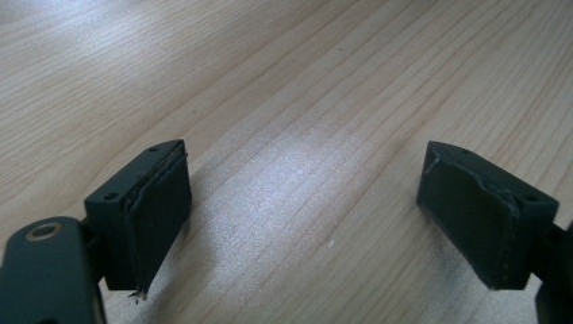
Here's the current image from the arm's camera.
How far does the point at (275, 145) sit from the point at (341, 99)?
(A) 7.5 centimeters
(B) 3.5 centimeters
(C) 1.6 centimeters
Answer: B
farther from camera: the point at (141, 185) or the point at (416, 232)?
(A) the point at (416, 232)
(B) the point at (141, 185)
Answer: A
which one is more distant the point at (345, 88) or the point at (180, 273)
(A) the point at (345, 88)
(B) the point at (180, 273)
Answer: A
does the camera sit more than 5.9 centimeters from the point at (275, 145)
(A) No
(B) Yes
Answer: B
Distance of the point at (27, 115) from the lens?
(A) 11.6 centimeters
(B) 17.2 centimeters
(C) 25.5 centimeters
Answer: A
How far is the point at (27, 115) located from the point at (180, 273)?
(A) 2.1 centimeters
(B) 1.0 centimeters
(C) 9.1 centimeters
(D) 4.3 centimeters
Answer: C
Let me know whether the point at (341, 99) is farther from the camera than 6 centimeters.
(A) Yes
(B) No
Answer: A
